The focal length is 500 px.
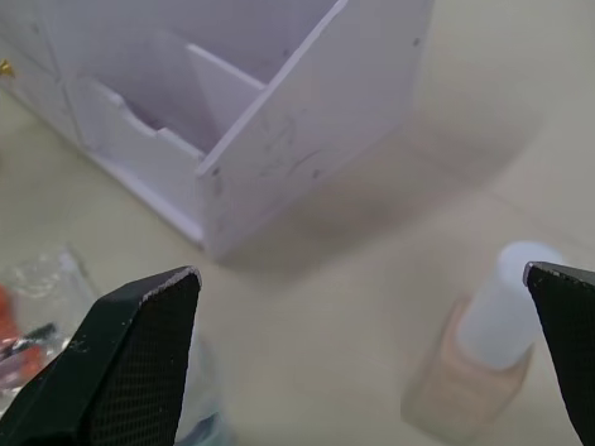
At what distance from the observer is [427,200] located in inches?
12.67

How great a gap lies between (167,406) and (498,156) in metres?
0.330

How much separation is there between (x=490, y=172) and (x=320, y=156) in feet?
0.415

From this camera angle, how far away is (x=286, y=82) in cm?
23.7

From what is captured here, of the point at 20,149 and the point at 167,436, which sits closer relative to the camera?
the point at 167,436

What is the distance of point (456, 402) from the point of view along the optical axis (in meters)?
0.193

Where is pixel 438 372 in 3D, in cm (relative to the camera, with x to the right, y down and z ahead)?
(5.5, 5.8, 18.8)

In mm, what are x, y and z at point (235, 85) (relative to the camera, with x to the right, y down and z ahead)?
(-34, -76, 279)

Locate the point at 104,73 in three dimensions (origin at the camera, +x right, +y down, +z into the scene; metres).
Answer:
(-0.111, -0.086, 0.293)

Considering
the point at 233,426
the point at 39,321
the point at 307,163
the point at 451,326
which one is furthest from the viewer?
the point at 307,163

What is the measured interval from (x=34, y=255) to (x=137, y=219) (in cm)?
5.8

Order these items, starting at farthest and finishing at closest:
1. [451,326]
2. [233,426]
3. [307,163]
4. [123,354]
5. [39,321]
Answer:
1. [307,163]
2. [39,321]
3. [233,426]
4. [451,326]
5. [123,354]

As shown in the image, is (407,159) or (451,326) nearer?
(451,326)

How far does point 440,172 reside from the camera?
33.9 centimetres

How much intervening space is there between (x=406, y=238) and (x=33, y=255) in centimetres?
21.4

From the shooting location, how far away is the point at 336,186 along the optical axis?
32.6cm

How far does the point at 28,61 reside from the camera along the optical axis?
0.303 m

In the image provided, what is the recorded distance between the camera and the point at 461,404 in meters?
0.192

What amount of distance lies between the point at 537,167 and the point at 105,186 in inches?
11.58

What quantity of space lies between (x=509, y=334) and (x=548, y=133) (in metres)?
0.272

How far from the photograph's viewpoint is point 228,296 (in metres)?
0.268

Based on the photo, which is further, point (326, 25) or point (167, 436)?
point (326, 25)

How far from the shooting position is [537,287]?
9.7 cm
